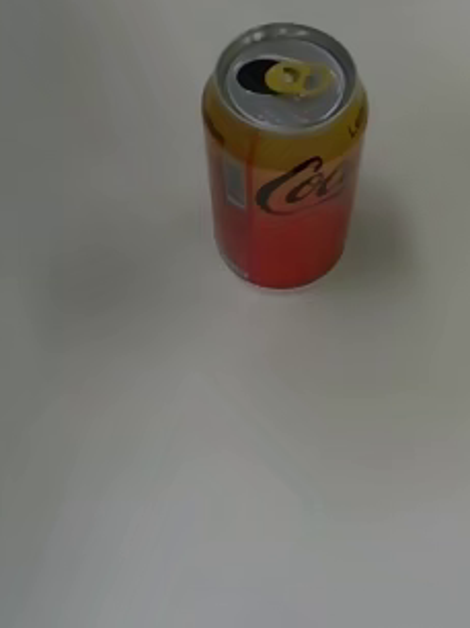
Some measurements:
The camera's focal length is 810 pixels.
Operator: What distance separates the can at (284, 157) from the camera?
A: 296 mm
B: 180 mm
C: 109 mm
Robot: A
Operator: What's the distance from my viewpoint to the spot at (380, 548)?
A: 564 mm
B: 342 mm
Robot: B
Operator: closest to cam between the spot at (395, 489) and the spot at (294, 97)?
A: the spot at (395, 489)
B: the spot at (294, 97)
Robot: B
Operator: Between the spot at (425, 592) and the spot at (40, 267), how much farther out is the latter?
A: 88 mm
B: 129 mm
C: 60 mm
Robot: C
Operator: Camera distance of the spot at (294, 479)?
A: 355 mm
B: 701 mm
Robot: A
